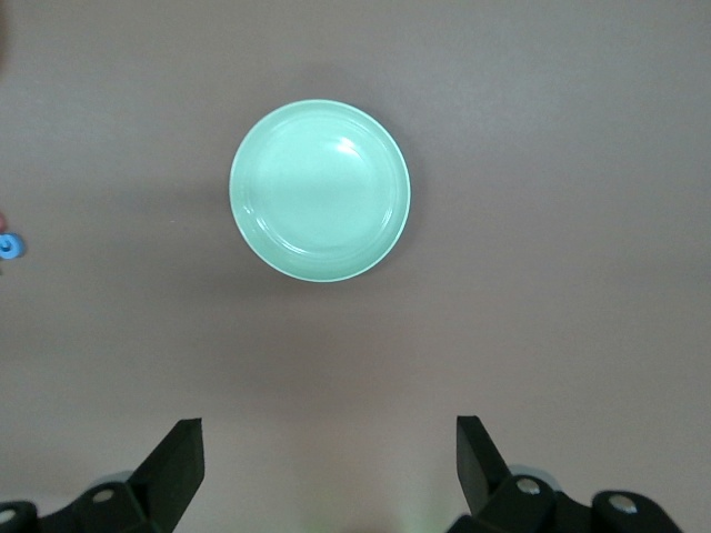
**Question:** camera to the spot at x=388, y=147 distance pls
(A) 28 cm
(B) 17 cm
(C) 46 cm
(D) 11 cm
**Answer:** C

**Question:** For this image, determine the depth of the spot at x=460, y=148.
(A) 26 cm
(B) 155 cm
(C) 47 cm
(D) 85 cm
**Answer:** C

**Question:** depth from camera for the mint green plate at x=320, y=190
(A) 86 cm
(B) 49 cm
**Answer:** B

**Question:** Depth to the spot at x=621, y=343, please.
(A) 52 cm
(B) 93 cm
**Answer:** A

**Question:** camera to the spot at x=418, y=392 distance pls
(A) 56 cm
(B) 84 cm
**Answer:** A

**Question:** Could you estimate how far the spot at x=447, y=241 is from the camera?
(A) 345 cm
(B) 181 cm
(C) 50 cm
(D) 95 cm
**Answer:** C

**Question:** From where the camera sits, does the spot at x=427, y=469 lie nearer than the spot at x=282, y=106?
(A) No
(B) Yes
**Answer:** A

